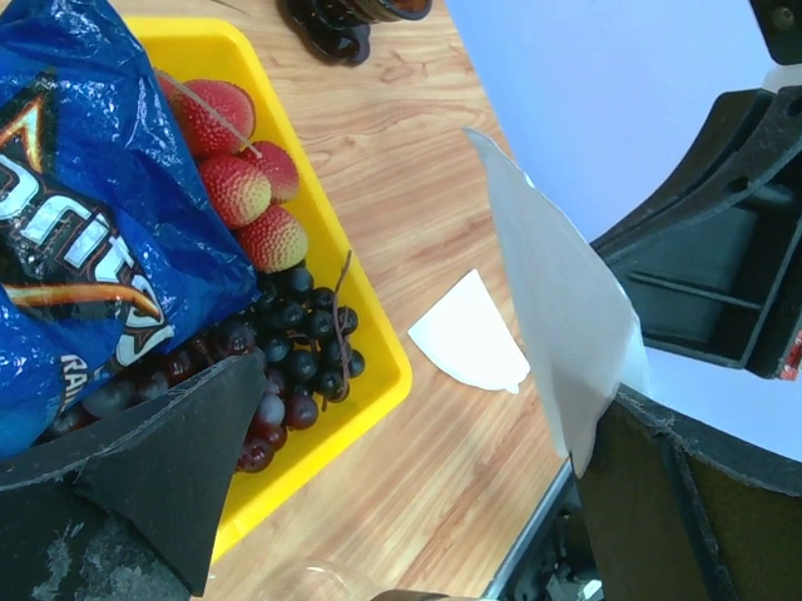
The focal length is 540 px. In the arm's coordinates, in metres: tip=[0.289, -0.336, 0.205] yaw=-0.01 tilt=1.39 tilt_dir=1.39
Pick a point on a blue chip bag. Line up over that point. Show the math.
Blue chip bag: at (38, 205)
Going straight down, the gripper lands at: (150, 453)
Offset right in the image ≈ -0.086 m
Offset up in the image ≈ 0.057 m
Image right, in the arm's axes = (cos(yaw), sin(yaw)) = (cos(-0.01), sin(-0.01)) = (1.000, -0.010)
Image up, in the arm's axes = (-sin(yaw), cos(yaw)) = (0.010, 1.000)
Move = offset right * image right + offset up * image up = -0.086 * (1.000, -0.010) + 0.057 * (0.010, 1.000) = (-0.085, 0.058) m
Target = tip + move = (0.289, -0.336) + (-0.085, 0.058) = (0.204, -0.278) m
Distance to move = sqrt((-0.085)^2 + 0.058^2) = 0.103 m
Already lined up (within 0.02 m)? 0.103 >= 0.02, so no
